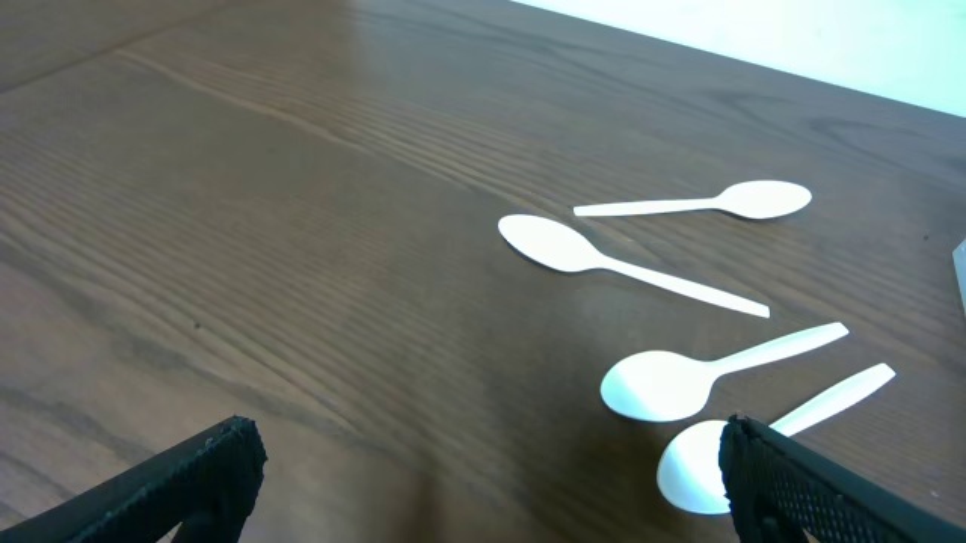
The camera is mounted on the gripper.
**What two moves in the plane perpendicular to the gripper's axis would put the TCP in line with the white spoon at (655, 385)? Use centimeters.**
8.5 to the right / 8.5 down

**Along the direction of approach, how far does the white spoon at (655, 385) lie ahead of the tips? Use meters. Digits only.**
0.123

